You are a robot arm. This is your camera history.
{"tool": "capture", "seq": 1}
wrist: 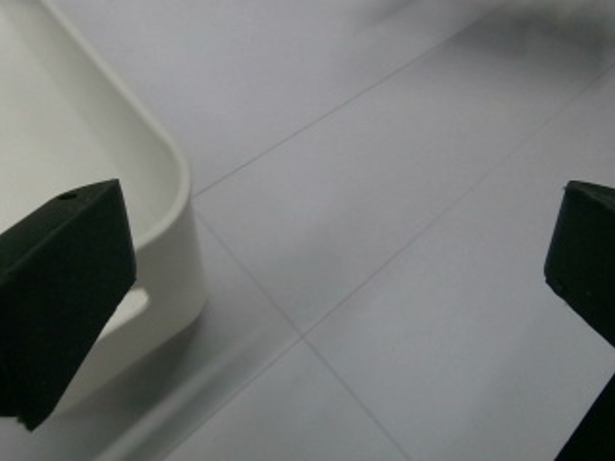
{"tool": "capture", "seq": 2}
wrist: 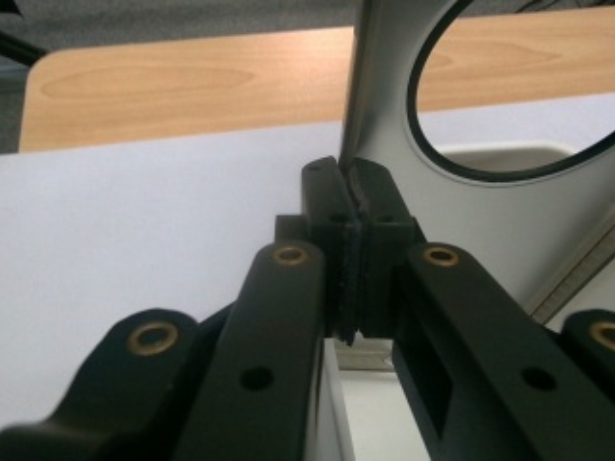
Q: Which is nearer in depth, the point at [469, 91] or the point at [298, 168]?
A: the point at [298, 168]
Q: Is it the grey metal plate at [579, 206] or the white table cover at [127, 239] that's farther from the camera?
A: the white table cover
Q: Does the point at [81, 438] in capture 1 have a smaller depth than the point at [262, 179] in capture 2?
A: yep
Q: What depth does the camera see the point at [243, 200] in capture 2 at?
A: 8.8 inches
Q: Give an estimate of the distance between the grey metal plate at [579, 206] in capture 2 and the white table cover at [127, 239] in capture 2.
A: 7.7 inches
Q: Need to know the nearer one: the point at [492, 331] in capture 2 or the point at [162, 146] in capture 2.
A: the point at [492, 331] in capture 2
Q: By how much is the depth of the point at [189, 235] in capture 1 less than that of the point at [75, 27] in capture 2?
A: 40.2 inches
